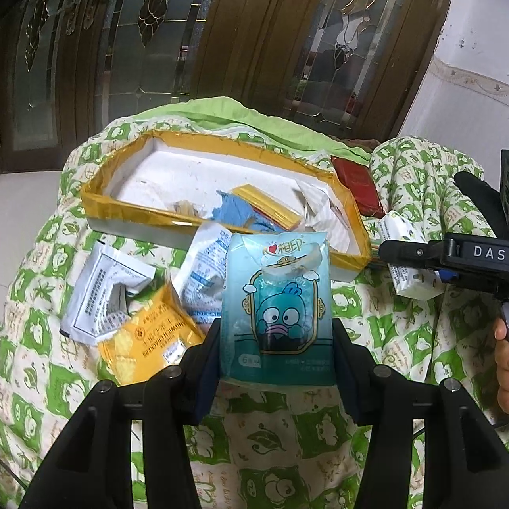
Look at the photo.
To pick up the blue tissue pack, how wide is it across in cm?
4.6cm
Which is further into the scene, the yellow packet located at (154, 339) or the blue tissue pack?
the yellow packet
